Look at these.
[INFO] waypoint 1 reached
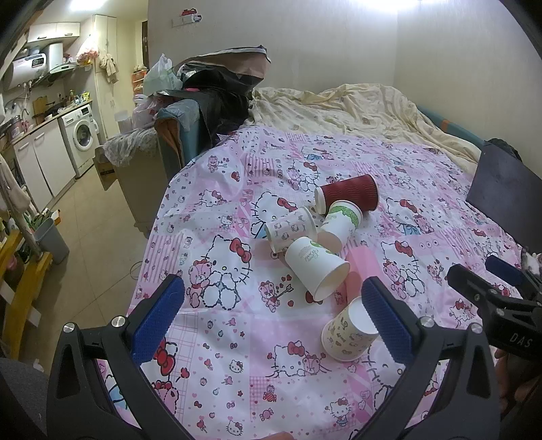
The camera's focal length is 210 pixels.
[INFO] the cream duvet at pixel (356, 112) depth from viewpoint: 117.7cm
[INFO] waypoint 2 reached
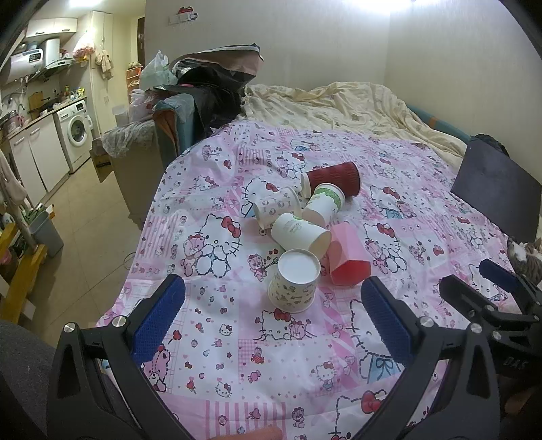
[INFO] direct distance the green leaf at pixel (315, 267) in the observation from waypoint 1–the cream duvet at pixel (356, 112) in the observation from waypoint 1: 128.9cm
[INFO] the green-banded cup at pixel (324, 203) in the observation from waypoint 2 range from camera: 37.9cm
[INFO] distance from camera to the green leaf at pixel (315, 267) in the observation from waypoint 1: 26.5cm
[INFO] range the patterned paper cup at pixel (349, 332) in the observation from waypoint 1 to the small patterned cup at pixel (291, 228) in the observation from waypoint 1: 17.9cm
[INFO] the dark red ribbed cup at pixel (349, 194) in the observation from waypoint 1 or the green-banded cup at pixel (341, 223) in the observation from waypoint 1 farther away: The dark red ribbed cup
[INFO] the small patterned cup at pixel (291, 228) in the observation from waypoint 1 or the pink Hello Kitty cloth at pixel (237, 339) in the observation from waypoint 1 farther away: The small patterned cup
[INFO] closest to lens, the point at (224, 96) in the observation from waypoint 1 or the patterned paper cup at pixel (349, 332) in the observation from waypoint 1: The patterned paper cup at pixel (349, 332) in the observation from waypoint 1
